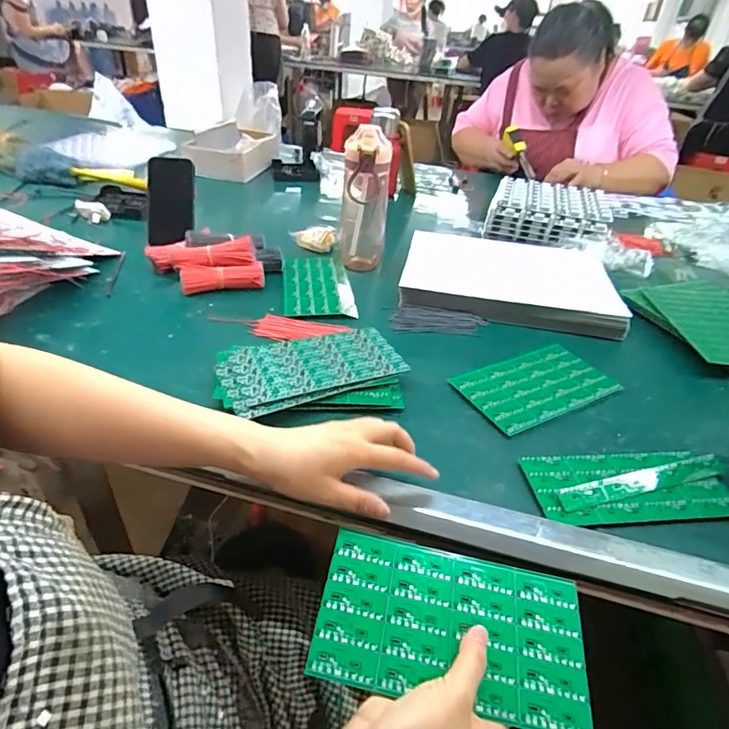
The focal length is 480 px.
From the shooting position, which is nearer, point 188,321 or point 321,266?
point 188,321

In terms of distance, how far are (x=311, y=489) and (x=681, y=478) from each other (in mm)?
358

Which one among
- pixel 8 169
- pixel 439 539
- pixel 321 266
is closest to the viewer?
pixel 439 539

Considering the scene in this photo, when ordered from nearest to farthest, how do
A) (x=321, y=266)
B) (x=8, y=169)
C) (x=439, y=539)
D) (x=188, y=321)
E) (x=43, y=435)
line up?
(x=43, y=435) < (x=439, y=539) < (x=188, y=321) < (x=321, y=266) < (x=8, y=169)

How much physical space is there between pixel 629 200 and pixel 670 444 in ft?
2.809

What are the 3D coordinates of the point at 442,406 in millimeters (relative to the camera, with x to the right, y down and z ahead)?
(89, 48, 551)

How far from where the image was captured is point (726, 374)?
62.8cm

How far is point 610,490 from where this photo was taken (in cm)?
44.6

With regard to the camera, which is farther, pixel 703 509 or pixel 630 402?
pixel 630 402

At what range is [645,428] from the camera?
53.5cm

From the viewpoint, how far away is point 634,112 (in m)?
1.273

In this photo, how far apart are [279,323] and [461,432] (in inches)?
11.36

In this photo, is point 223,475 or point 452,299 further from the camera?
point 452,299

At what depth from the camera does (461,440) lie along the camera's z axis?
1.647 feet

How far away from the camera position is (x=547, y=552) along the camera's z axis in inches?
15.43

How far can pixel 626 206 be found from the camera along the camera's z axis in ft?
3.671

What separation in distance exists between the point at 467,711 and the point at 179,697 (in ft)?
0.711

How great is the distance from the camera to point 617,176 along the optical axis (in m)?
1.209

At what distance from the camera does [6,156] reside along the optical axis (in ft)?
3.472

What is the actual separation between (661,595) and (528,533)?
0.102 meters

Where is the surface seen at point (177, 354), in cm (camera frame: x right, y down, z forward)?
(-22.7, -1.3, 58.7)

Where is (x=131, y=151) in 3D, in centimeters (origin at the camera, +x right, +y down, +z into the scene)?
(-73.7, -67.2, 152.7)

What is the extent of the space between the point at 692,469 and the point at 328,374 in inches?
14.95
